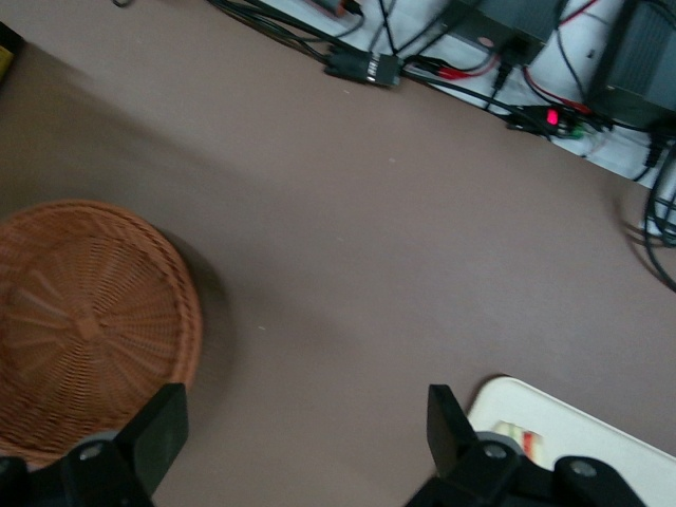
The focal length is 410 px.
> How long would a straight line from the basket at (91, 316) to the spot at (175, 69) be? A rough figure will do. Spell it out.
Thirty-two centimetres.
> How long would a straight line from the tray at (602, 444) to the spot at (404, 211) be? A rough figure will do. Spell it out.
Thirty-five centimetres.
> How long would a straight line from the spot at (264, 472) to the spot at (64, 18) be? A rough figure will do. Spell it out.
Sixty-two centimetres.
> How long would a straight line from the spot at (133, 90) to the spot at (503, 281) be? A rough figure will do. Spell it out.
Fifty-two centimetres.
> How far does the tray at (602, 444) lie from the point of view of this shot? A rough figure will do. Spell it out.
Forty-seven centimetres.
> Estimate the camera's range to the basket at (91, 316). A rough figure will do. Spell it out.
Forty-eight centimetres.
> please estimate depth for the spot at (138, 401)
A rough figure will do. Spell it out.
Forty-eight centimetres.
> quick q: the spot at (175, 69) under 77 centimetres from the cam? Yes or no?
Yes.
